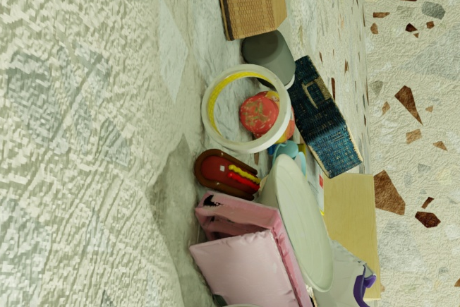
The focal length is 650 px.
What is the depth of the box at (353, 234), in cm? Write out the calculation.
Endpoints: (357, 173), (366, 299)
True size ≈ 25.3 cm
Size in pixels = √((366 − 357)² + (299 − 173)²) = 126 px
Depth = focal length × true size / size in pixels = 650 × 25.3 / 126 = 130.5 cm
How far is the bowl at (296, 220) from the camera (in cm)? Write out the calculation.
Endpoints: (269, 171), (331, 283)
True size ≈ 15.8 cm
Size in pixels = √((331 − 269)² + (283 − 171)²) = 128 px
Depth = focal length × true size / size in pixels = 650 × 15.8 / 128 = 80.2 cm
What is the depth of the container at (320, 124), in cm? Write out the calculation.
Endpoints: (295, 61), (349, 170)
True size ≈ 20.2 cm
Size in pixels = √((349 − 295)² + (170 − 61)²) = 122 px
Depth = focal length × true size / size in pixels = 650 × 20.2 / 122 = 107.6 cm
